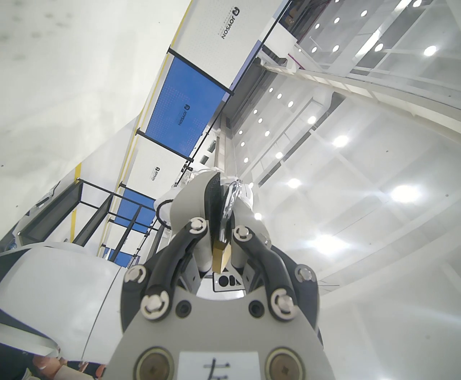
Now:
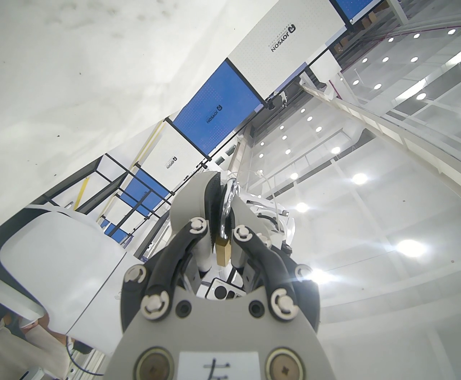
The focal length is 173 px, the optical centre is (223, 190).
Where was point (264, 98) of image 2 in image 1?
[228, 87]
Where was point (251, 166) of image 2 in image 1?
[236, 157]
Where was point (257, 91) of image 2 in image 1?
[219, 81]
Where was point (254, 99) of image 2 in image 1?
[219, 90]
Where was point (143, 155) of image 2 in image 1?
[125, 174]
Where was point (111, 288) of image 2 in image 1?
[111, 304]
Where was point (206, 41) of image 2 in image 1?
[128, 40]
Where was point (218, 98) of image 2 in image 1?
[183, 97]
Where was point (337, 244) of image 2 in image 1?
[335, 208]
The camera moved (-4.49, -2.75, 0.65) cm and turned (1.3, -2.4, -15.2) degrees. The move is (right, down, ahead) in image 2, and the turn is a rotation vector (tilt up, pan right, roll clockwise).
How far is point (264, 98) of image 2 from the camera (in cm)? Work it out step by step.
Same point in image 1: (228, 87)
Lens distortion: small
With the camera's turn undone = (228, 87) rotated by (-1.3, 2.4, 15.2) degrees = (261, 97)
Disparity in x = 261 - 264 = -3 px, too small to triangulate
Depth by eye ≈ 271.2 cm
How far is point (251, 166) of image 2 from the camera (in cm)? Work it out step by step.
Same point in image 1: (236, 157)
Lens distortion: small
With the camera's turn undone = (236, 157) rotated by (-1.3, 2.4, 15.2) degrees = (251, 166)
Disparity in x = 251 - 251 = 0 px, too small to triangulate
Depth by eye ≈ 1255.3 cm
